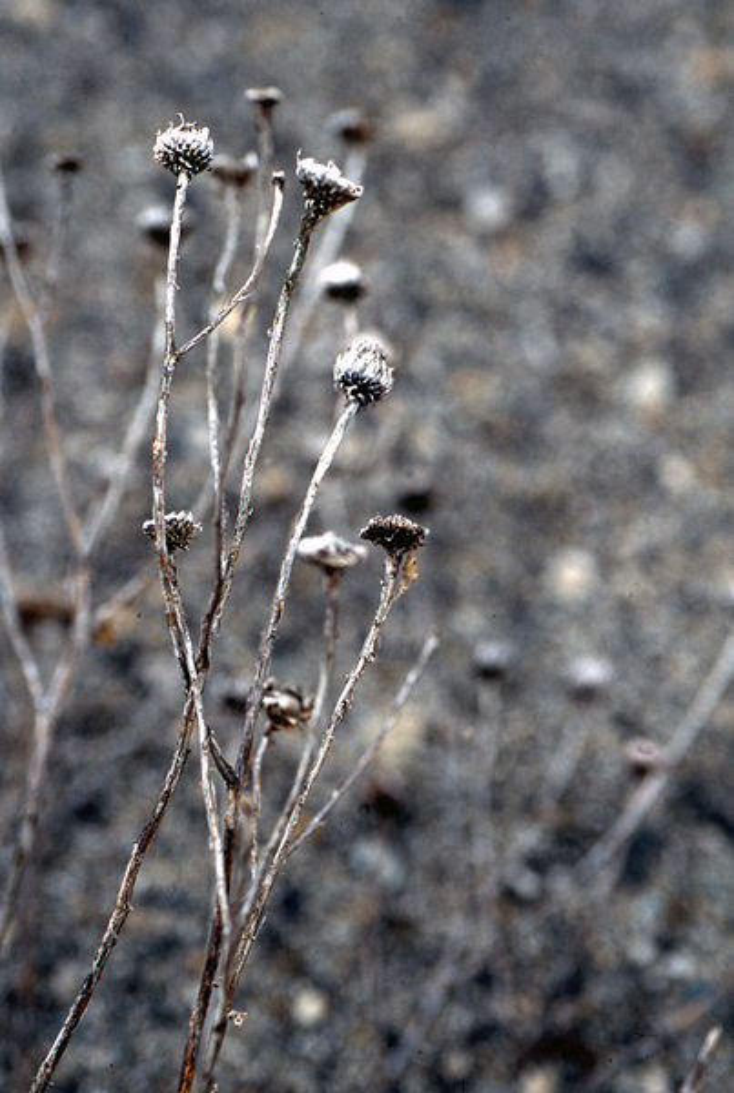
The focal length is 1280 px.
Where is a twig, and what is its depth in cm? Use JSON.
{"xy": [374, 744], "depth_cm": 28.6}
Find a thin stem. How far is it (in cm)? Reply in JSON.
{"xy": [261, 416], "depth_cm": 23.6}
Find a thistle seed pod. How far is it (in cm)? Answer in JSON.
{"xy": [363, 372], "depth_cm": 25.3}
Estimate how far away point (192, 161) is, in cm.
24.8
